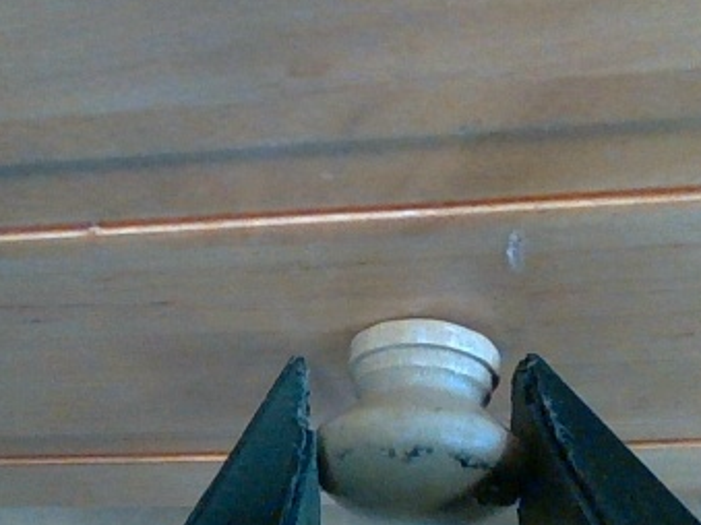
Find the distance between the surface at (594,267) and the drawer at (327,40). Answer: approx. 4.2 centimeters
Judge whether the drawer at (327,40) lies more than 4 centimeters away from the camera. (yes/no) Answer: yes
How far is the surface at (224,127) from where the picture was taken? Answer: approx. 6.9 centimeters
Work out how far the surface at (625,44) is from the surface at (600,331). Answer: approx. 4.7 centimeters
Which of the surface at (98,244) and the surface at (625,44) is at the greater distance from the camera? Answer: the surface at (98,244)
